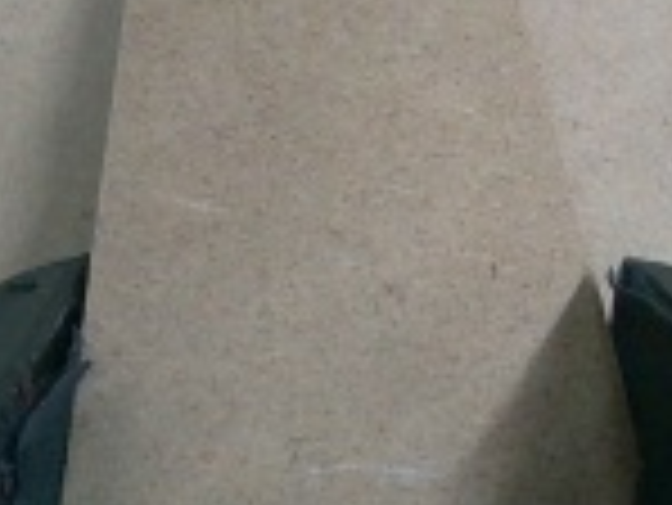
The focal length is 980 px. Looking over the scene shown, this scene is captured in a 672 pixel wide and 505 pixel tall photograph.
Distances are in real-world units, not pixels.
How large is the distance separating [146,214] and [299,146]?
16mm

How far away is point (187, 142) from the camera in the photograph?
9.3 cm

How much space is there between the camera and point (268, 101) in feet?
0.313

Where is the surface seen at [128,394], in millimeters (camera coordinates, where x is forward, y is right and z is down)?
(83, -18, 12)

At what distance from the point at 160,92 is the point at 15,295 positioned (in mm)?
24

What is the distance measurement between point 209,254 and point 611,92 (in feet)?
0.233

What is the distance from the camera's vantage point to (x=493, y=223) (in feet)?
0.308

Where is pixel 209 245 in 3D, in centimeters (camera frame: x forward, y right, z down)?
(8.9, -1.2, -0.1)

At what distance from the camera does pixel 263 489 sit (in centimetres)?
8.1

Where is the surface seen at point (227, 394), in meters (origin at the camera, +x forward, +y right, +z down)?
(0.084, -0.010, 0.012)

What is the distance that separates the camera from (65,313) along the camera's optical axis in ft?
0.281

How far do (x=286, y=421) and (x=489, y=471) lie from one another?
0.059ft

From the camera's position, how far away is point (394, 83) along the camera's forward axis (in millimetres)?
98

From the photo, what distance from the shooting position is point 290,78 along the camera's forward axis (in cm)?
9.7

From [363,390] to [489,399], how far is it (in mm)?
11

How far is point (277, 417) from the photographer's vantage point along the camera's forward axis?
0.083 metres

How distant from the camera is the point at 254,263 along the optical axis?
0.291ft
